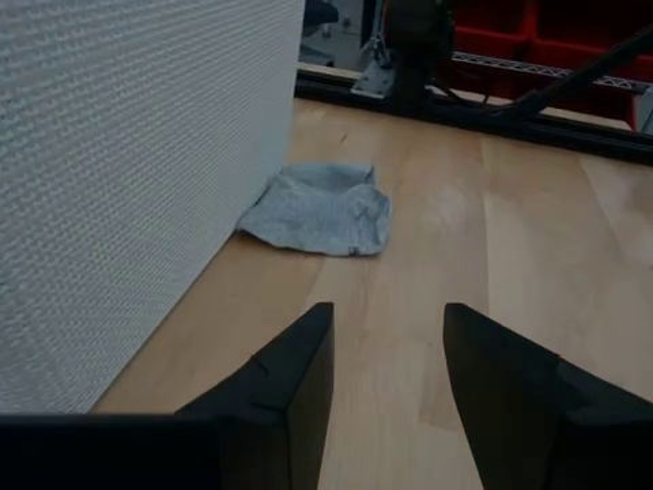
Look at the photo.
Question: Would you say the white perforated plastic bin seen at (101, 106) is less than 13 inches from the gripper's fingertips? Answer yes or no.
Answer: yes

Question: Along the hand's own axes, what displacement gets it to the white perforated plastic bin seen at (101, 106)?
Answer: left: 4.3 inches; up: 1.9 inches; forward: 3.4 inches

